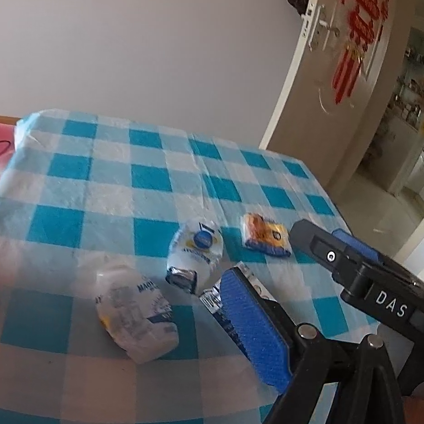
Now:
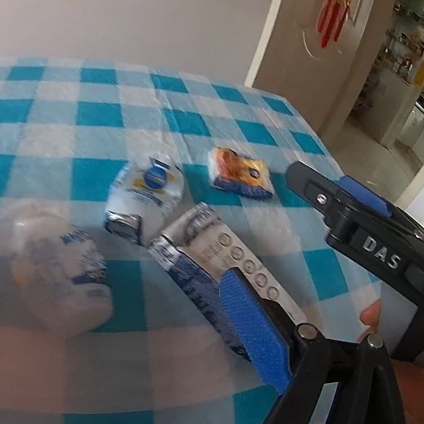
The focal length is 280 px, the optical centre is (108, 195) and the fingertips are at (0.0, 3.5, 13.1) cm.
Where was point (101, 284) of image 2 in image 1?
[172, 323]
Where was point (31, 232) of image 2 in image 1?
[113, 281]
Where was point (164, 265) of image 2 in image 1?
[210, 309]
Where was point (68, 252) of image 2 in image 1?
[142, 297]
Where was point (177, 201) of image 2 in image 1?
[219, 259]
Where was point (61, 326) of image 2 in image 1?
[141, 355]
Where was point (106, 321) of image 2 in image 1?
[170, 351]
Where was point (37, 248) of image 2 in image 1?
[118, 294]
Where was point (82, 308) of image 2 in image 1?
[160, 340]
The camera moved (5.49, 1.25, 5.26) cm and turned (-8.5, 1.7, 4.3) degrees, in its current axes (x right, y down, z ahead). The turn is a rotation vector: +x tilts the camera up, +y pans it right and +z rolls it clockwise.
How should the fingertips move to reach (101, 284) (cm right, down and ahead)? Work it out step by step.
In image 1: (172, 323)
Lens distortion: too large to triangulate
Estimated depth ≈ 16.4 cm
Right of the camera ≈ -0.4 cm
Down from the camera ≈ 5.4 cm
From the fingertips = (right, down, depth) - fingertips = (-0.4, 5.4, 16.4) - (0.0, 3.5, 13.1) = (-0.4, 1.9, 3.3) cm
Between the fingers? no
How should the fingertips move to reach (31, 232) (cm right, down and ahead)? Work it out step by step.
In image 1: (113, 281)
Lens distortion: small
With the camera's turn undone = (113, 281) rotated by (8.5, -1.7, -4.3) degrees = (109, 237)
Shift in x = 109 - 31 = 78 px
Pixels from centre = 109 - 108 = 1 px
Depth = (focal length × move right - pixels from centre × move ahead) / shift = (280 × 5.49 - 1 × 5.26) / 78 = (1537.2 - 5.26) / 78 = 1531.94 / 78 = 19.6 cm
Right of the camera ≈ -5.5 cm
Down from the camera ≈ 2.7 cm
From the fingertips = (right, down, depth) - fingertips = (-5.5, 2.7, 19.6) - (0.0, 3.5, 13.1) = (-5.5, -0.8, 6.5) cm
Between the fingers? no
